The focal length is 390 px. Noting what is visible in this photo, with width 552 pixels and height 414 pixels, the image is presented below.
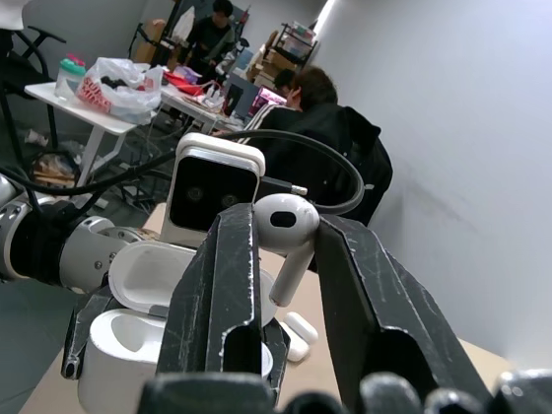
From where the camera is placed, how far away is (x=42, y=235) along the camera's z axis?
0.931 ft

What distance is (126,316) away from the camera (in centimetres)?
13.9

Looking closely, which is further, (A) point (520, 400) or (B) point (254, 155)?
(B) point (254, 155)

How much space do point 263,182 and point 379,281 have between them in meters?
0.136

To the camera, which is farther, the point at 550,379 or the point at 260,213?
the point at 260,213

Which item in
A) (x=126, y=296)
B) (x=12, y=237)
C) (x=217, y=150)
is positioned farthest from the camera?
(x=12, y=237)

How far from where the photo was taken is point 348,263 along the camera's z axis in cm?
7.2

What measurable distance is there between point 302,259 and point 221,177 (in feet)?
0.277

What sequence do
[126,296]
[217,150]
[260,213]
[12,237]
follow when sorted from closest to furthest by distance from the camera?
[260,213] → [126,296] → [217,150] → [12,237]

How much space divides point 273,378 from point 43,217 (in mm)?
232

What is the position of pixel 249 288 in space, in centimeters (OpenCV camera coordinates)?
(-0.4, 1.3, 6.4)

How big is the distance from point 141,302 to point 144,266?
0.60 inches

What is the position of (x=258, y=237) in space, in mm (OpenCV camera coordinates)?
(-4, 8, 100)

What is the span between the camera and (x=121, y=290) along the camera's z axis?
147mm

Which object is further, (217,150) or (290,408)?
(217,150)

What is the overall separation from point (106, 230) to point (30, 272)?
0.066 m

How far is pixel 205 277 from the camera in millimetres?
66

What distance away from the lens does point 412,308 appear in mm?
63

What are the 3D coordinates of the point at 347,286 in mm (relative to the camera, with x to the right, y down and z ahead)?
(13, 14, 71)

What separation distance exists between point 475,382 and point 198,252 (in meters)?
0.050

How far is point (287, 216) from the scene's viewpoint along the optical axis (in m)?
0.100

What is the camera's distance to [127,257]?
6.12 inches

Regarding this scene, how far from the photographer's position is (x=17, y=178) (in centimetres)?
29.6
